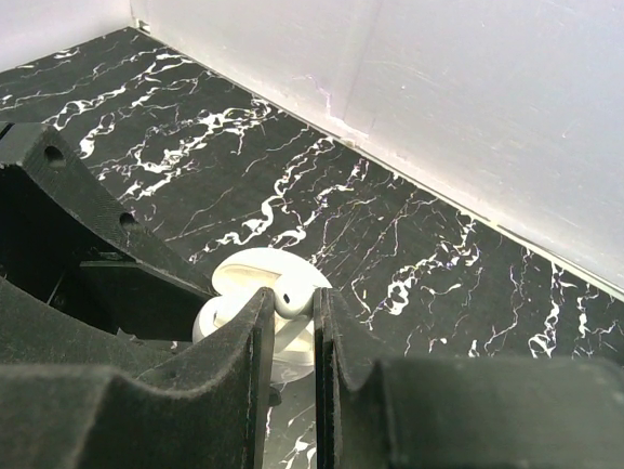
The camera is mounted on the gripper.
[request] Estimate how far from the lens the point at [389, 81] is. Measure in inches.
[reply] About 21.5 in.
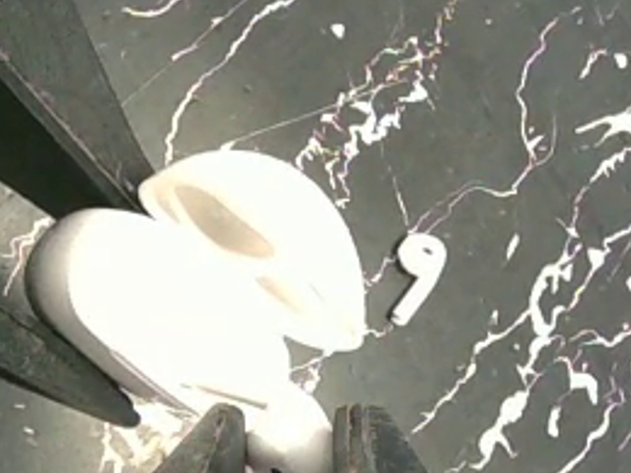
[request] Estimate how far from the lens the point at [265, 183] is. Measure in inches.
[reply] About 5.9 in.
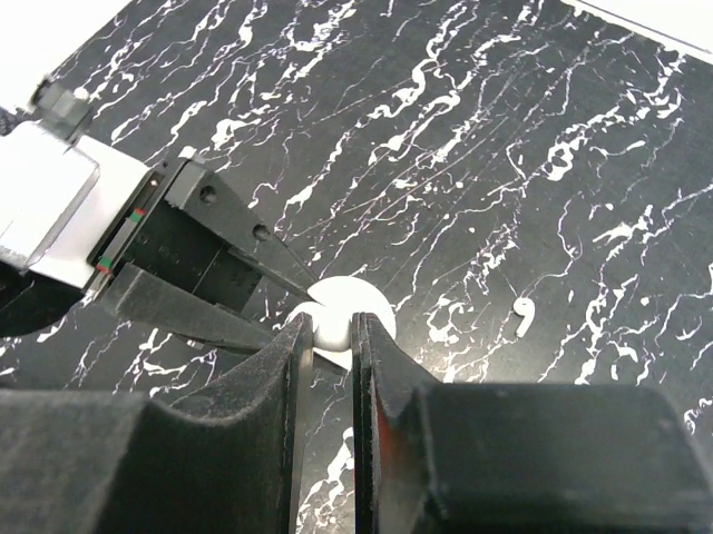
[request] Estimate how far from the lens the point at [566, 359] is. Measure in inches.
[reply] About 14.1 in.
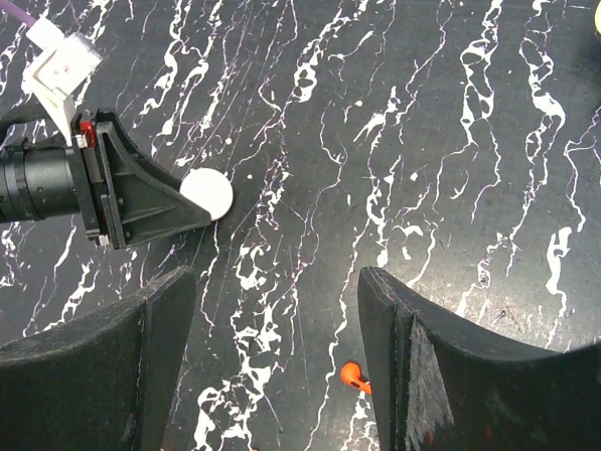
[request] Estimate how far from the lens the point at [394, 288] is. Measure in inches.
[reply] About 4.6 in.
